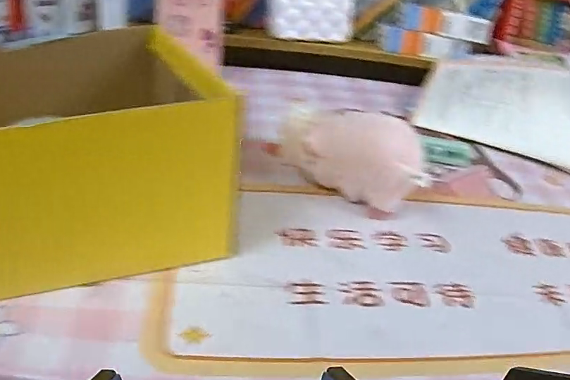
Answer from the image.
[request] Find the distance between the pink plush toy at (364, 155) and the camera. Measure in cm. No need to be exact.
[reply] Roughly 41 centimetres from the viewpoint.
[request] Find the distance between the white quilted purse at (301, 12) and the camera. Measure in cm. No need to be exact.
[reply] Roughly 72 centimetres from the viewpoint.
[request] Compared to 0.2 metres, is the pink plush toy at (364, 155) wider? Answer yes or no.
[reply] No.
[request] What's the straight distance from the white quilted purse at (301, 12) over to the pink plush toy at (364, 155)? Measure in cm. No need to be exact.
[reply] About 42 centimetres.
